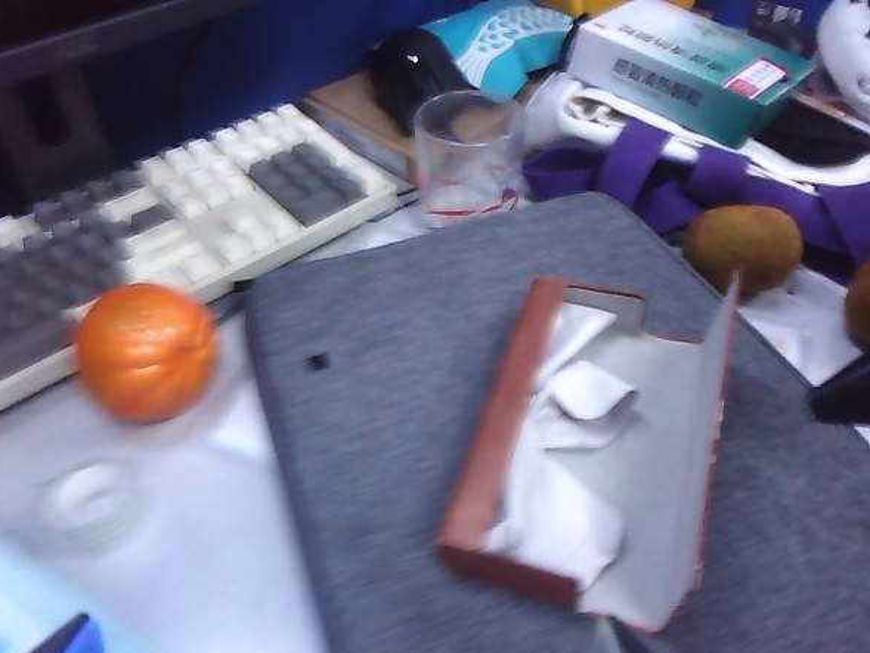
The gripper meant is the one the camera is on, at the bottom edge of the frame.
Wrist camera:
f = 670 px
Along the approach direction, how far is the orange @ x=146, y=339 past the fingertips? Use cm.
25.0 centimetres
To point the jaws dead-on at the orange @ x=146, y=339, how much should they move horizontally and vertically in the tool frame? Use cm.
13.2 centimetres left / 8.5 centimetres down
